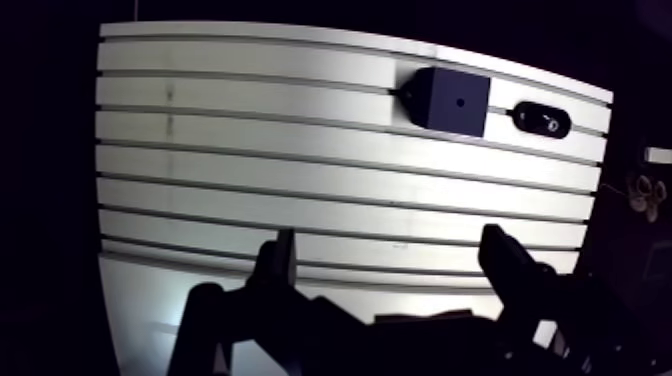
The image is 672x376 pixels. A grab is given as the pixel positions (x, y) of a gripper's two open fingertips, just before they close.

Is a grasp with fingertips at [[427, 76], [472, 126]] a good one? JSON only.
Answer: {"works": false, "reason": "too_narrow"}

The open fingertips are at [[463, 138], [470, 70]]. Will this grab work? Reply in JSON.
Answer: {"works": true}

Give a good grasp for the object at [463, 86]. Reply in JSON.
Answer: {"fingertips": [[438, 135], [447, 64]]}

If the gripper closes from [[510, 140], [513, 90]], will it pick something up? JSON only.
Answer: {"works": false, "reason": "misses"}

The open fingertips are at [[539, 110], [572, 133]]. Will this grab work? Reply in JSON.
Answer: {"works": false, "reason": "slips"}

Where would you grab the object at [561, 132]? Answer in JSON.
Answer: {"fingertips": [[549, 143], [560, 100]]}

